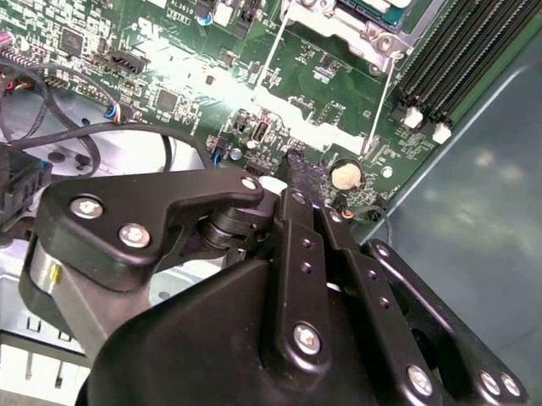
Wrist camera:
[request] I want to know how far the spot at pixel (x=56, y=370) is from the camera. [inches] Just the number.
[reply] 17.9
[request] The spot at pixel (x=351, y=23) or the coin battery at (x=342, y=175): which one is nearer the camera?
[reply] spot at pixel (x=351, y=23)
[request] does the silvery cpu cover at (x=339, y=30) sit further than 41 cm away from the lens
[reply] nope
